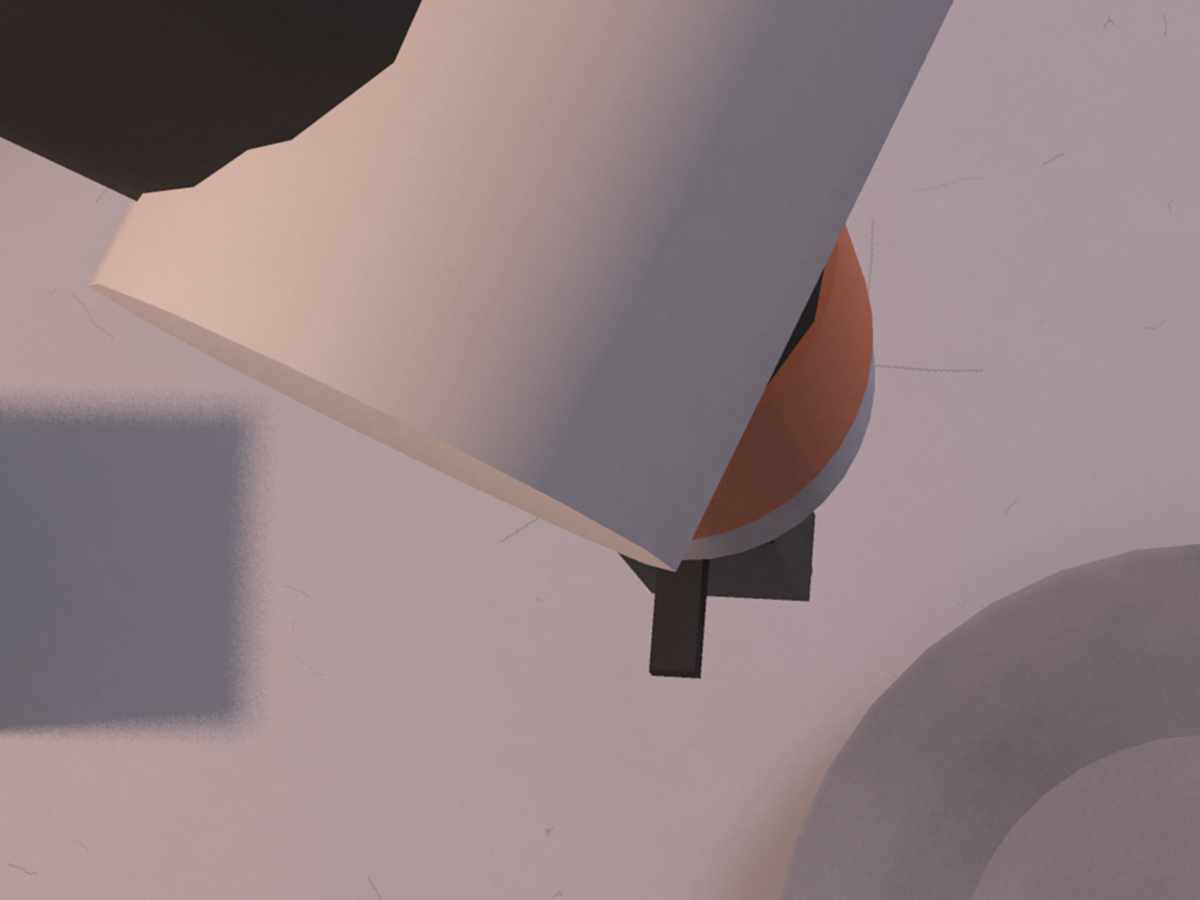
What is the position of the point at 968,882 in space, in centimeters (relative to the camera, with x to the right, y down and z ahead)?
(9.4, 11.0, 98.4)

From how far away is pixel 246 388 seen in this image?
998 mm

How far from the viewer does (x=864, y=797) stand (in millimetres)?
972

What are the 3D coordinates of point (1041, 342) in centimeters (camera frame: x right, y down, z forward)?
(11.4, -2.8, 99.8)

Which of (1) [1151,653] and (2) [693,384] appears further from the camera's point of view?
(1) [1151,653]

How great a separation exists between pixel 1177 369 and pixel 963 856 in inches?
5.42

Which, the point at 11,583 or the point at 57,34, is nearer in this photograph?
the point at 57,34

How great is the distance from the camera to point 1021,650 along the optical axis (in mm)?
975

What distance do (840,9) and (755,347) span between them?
0.156 ft

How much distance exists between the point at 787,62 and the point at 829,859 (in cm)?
48.6

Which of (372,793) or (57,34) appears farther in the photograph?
(372,793)

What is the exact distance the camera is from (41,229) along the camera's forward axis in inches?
39.39

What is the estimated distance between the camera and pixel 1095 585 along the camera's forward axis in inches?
38.31

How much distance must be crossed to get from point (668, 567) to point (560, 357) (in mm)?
48

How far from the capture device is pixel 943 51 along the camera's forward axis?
1.004 metres

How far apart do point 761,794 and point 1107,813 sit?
89mm

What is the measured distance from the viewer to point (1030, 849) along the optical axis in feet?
3.232

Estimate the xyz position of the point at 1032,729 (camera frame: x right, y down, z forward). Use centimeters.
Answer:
(11.0, 7.1, 98.2)

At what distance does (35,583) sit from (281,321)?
509 mm

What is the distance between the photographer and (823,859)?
96.9 cm

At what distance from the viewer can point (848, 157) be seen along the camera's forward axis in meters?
0.528
